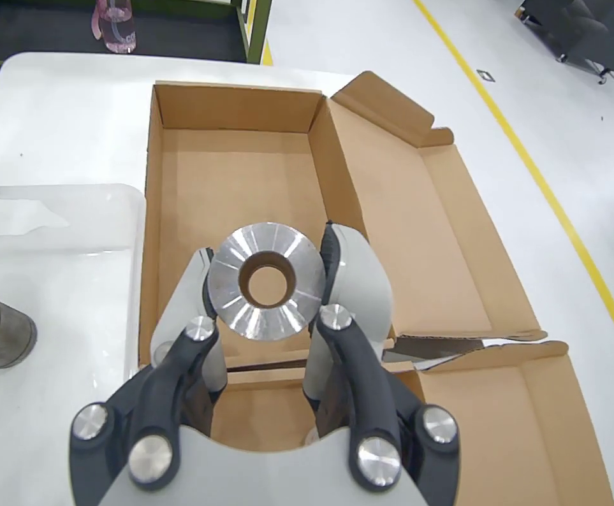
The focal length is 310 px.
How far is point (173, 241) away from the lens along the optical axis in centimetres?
32.7

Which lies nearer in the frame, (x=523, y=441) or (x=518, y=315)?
(x=523, y=441)

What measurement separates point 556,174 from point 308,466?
2219 millimetres

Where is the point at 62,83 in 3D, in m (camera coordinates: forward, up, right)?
(0.382, 0.240, -0.345)

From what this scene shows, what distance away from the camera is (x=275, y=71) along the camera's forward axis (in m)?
0.495

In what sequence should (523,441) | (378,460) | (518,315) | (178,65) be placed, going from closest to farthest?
(378,460)
(523,441)
(518,315)
(178,65)

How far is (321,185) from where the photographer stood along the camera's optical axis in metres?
0.406

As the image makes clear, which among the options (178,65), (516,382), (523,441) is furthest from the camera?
(178,65)

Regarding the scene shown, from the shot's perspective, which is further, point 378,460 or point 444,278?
point 444,278

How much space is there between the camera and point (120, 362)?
269 millimetres

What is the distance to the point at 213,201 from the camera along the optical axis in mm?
361

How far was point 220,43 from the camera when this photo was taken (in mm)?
787

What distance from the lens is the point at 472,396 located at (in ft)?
0.976

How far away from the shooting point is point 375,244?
31.4 cm

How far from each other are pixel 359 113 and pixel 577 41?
3.378 meters

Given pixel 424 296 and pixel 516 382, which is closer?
pixel 424 296

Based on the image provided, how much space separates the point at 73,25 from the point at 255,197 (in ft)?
2.625

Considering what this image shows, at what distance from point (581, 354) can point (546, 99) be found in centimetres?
188.5

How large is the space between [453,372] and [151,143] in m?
0.382

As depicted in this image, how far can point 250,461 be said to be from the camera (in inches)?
2.25

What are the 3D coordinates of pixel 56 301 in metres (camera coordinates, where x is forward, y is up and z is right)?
(0.273, -0.048, -0.247)

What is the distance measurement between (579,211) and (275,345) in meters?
2.007

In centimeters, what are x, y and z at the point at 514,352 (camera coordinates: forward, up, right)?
(30.8, -9.8, 20.4)
